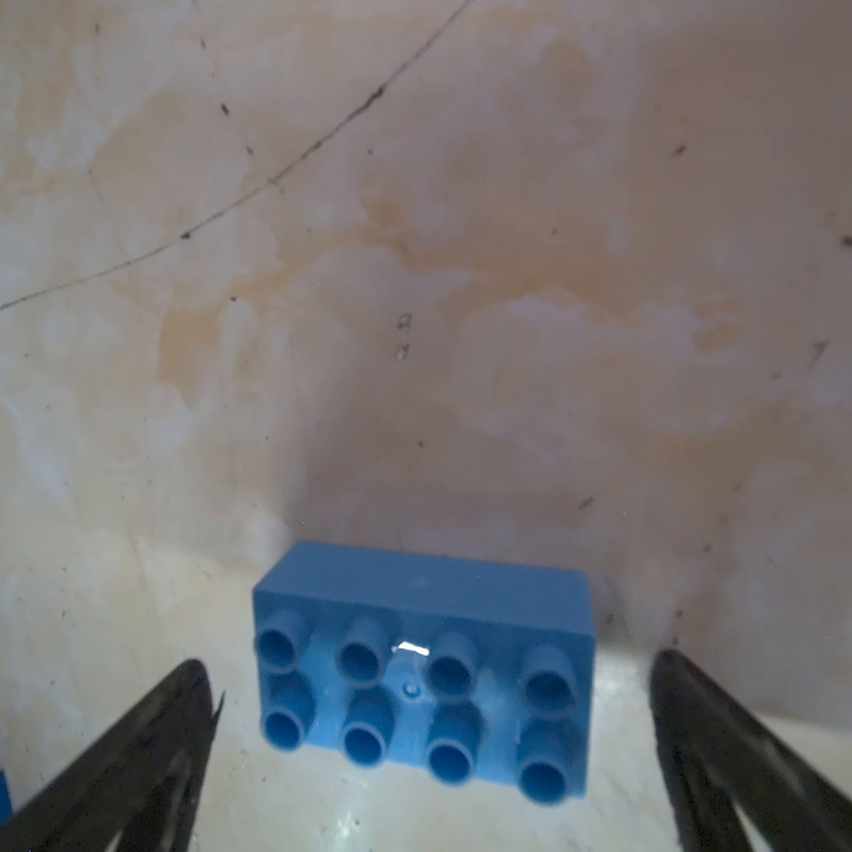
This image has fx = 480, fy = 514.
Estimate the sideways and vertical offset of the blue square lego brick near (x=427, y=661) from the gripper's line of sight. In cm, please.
left by 0.1 cm / up by 1.4 cm

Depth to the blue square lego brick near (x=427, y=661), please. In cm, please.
8.3 cm

